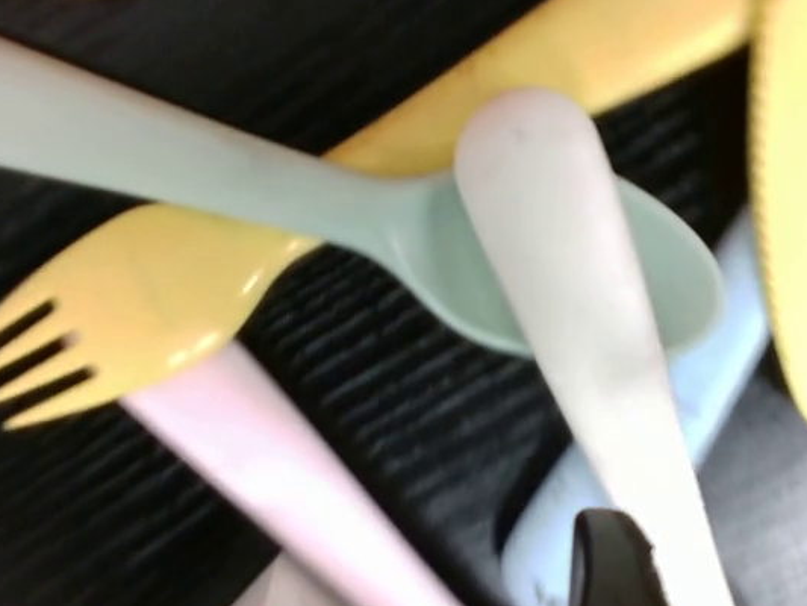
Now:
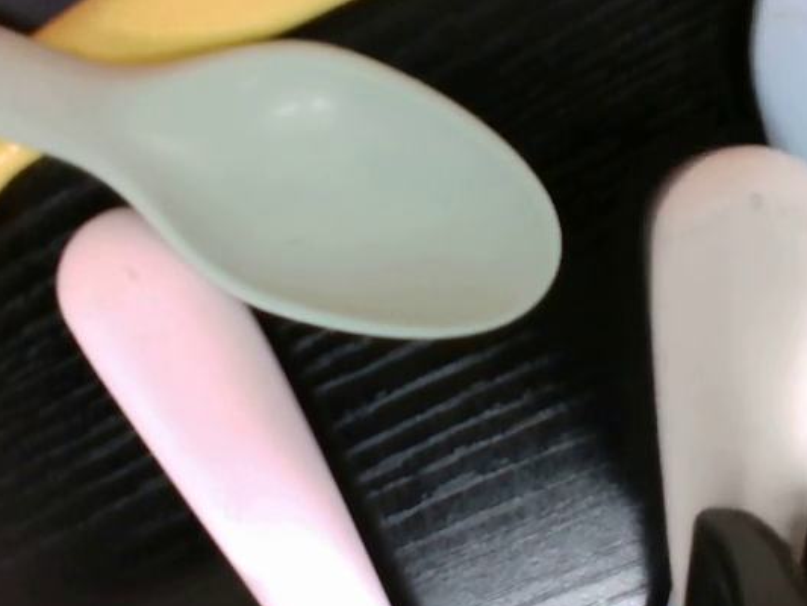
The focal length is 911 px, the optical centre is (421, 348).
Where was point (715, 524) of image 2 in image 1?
on the gripper
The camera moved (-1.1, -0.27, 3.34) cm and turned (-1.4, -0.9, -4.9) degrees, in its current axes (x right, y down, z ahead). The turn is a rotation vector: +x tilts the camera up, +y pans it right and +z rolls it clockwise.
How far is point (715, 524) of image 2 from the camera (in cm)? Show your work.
Same point in image 1: it moves with the camera, so can't triangulate
Depth by eye ~ 10.6 cm
